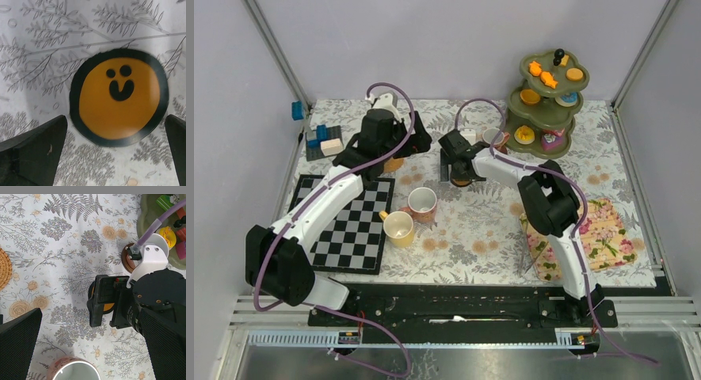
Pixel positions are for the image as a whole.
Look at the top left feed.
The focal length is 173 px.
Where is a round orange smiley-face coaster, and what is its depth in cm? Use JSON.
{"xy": [119, 97], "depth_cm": 14.8}
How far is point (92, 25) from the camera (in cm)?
13.2
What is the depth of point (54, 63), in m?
0.14
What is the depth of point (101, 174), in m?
0.17
